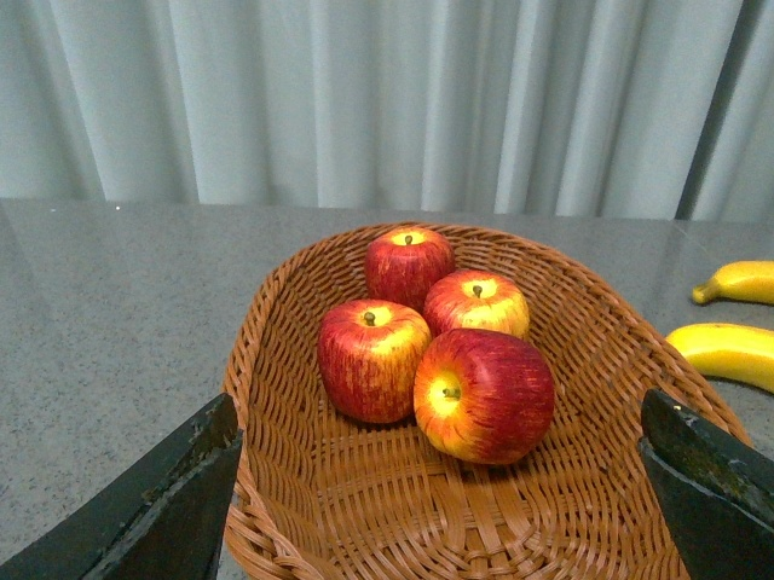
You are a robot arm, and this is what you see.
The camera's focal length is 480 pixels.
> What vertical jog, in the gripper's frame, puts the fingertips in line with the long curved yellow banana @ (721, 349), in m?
Go 0.129 m down.
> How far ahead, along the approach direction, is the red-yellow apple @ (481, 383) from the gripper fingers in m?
0.095 m along the approach axis.
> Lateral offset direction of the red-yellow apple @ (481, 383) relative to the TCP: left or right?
Hmm, right.
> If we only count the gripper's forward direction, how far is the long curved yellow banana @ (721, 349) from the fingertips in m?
Roughly 0.193 m ahead of the tips.
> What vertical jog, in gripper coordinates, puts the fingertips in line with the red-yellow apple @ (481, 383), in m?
It's 0.076 m down.
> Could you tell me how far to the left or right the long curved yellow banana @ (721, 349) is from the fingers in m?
That's 0.225 m to the right.
